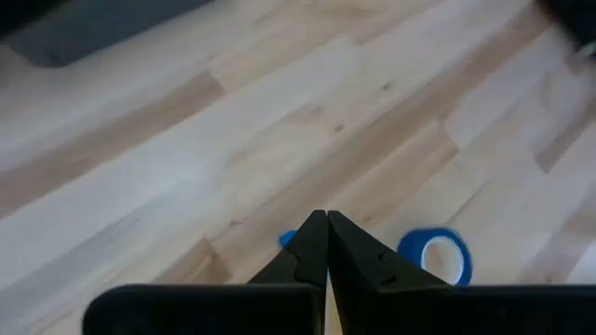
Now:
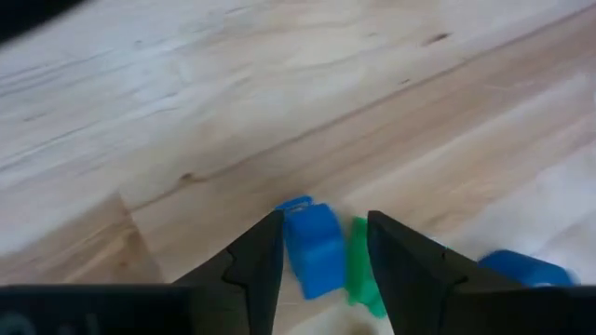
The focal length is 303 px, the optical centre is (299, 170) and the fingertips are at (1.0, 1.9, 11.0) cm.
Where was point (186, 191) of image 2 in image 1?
[233, 229]
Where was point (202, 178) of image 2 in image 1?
[239, 222]
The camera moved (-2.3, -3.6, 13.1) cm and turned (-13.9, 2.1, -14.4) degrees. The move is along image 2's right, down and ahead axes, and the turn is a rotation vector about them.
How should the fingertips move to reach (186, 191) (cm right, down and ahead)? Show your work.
In image 1: (233, 229)
Lens distortion: small
Corrected for the turn = (233, 229) rotated by (13.9, -2.1, 14.4) degrees = (219, 136)
Parallax in y = 136 - 191 = -55 px
Pixels from centre = 136 - 170 = -34 px
Depth = (focal length * move down - pixels from centre * move ahead) / parallax = (303 * (-3.6) - (-34) * 13.1) / (-55) = (-1090.8 - (-445.4)) / (-55) = -645.4 / (-55) = 11.7 cm
Right of the camera = (x - centre x) * depth / focal length = (186 - 299) * 11.7 / 303 = -4.4 cm
Down from the camera = (y - centre y) * depth / focal length = (191 - 170) * 11.7 / 303 = 0.8 cm
Offset = (right, down, depth) - fingertips = (-4.4, 0.8, 11.7) - (1.0, 1.9, 11.0) = (-5.4, -1.1, 0.7) cm
Between the fingers? no
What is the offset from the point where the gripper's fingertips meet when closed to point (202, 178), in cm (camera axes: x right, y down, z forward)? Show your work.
In image 1: (239, 222)
Lens distortion: small
Corrected for the turn = (239, 222) rotated by (13.9, -2.1, 14.4) degrees = (226, 131)
Parallax in y = 131 - 178 = -47 px
Pixels from centre = 131 - 170 = -39 px
Depth = (focal length * move down - pixels from centre * move ahead) / parallax = (303 * (-3.6) - (-39) * 13.1) / (-47) = (-1090.8 - (-510.9)) / (-47) = -579.9 / (-47) = 12.3 cm
Right of the camera = (x - centre x) * depth / focal length = (202 - 299) * 12.3 / 303 = -3.9 cm
Down from the camera = (y - centre y) * depth / focal length = (178 - 170) * 12.3 / 303 = 0.3 cm
Offset = (right, down, depth) - fingertips = (-3.9, 0.3, 12.3) - (1.0, 1.9, 11.0) = (-4.9, -1.6, 1.3) cm
Between the fingers? no
